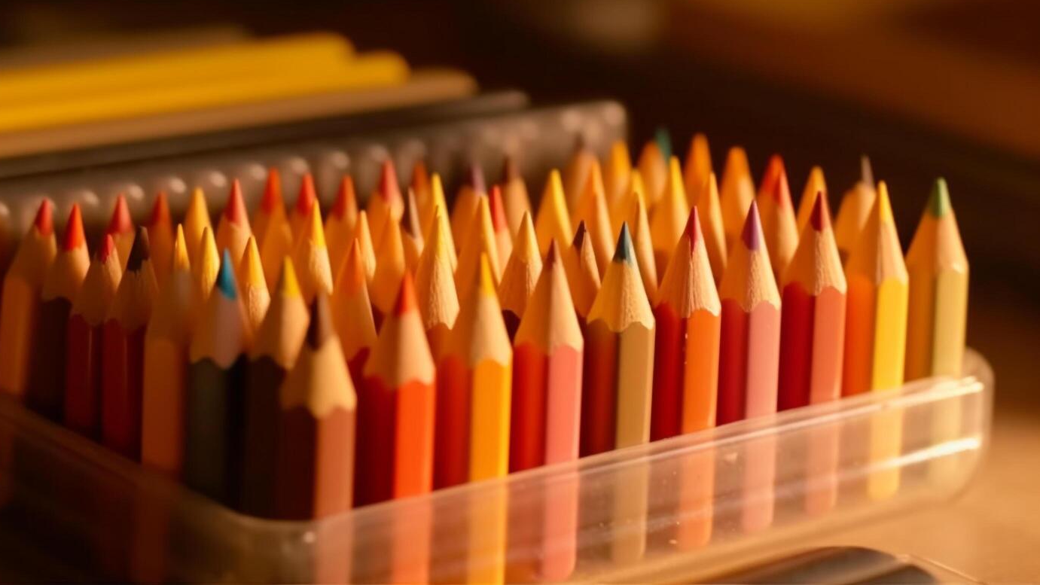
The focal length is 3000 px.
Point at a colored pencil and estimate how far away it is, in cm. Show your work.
Position in the image: (876, 333)
Edges: (879, 184), (879, 498)
Size in pixels = 498 - 184 = 314 px
Physical size ≈ 3.9 cm
Distance from the camera = focal length * physical size / size in pixels = 3000 * 3.9 / 314 = 37.3 cm
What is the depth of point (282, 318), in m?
0.334
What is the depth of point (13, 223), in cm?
38.0
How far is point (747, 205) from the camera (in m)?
0.393
